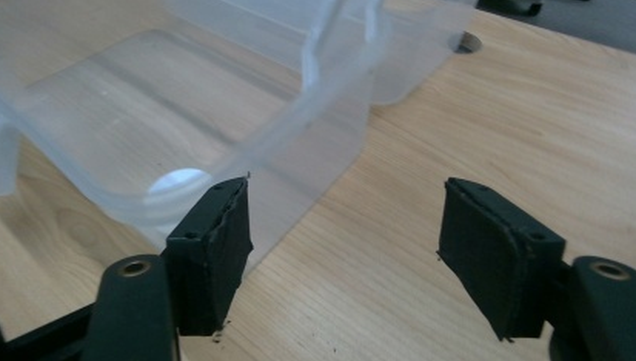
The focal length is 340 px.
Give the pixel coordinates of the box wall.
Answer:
(314, 141)

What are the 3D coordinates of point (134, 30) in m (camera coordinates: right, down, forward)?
(-0.216, -0.177, 0.390)

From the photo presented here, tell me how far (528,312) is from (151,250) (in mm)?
213

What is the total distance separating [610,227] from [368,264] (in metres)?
0.17

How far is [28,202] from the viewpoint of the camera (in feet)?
0.79

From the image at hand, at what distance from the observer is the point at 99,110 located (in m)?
0.30

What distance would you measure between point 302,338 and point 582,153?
10.37 inches

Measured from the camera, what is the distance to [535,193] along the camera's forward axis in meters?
0.25

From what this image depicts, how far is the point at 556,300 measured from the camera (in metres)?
0.07

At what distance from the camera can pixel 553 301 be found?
0.226ft

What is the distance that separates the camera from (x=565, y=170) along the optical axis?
0.851 ft

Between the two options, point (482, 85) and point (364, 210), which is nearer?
point (364, 210)

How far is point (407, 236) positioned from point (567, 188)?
13.3 centimetres

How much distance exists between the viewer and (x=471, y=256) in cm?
8.5

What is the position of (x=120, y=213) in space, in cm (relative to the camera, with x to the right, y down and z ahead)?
(-7.4, 1.2, 12.5)

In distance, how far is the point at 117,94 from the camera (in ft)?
1.03

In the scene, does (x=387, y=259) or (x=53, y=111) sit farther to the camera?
(x=53, y=111)

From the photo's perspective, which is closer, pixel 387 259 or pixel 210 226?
pixel 210 226
